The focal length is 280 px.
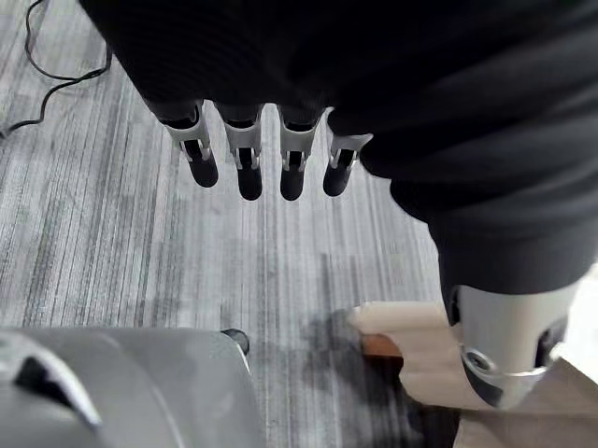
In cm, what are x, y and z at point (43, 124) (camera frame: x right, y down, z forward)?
(-49.8, -20.5, 53.1)

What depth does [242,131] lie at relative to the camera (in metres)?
0.142

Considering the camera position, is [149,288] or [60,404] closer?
[60,404]

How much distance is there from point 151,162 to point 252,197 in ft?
1.599

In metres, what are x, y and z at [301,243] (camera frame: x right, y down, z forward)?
(-0.013, 0.024, 0.640)

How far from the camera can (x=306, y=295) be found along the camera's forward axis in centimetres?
60.5

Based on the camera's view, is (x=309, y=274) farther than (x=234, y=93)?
Yes

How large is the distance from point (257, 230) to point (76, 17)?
0.614m

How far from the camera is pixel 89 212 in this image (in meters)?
0.517

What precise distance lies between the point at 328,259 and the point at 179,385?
494 mm

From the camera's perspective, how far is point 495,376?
0.261ft

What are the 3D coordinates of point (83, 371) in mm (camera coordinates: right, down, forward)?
(-107, 67, 135)

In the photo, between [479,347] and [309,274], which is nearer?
[479,347]

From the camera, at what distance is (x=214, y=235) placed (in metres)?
0.579

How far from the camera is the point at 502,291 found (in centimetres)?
6.4

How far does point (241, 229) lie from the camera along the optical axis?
0.603 meters

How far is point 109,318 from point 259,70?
553mm

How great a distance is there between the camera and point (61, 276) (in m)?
0.475

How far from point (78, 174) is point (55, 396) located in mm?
541

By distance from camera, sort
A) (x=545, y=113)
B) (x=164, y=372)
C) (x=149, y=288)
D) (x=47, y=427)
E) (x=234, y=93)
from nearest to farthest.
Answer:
(x=545, y=113), (x=234, y=93), (x=47, y=427), (x=164, y=372), (x=149, y=288)

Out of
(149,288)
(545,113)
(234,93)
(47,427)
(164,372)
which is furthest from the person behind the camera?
(149,288)

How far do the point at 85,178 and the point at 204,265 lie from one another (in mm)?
271

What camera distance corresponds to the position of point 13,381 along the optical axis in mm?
127
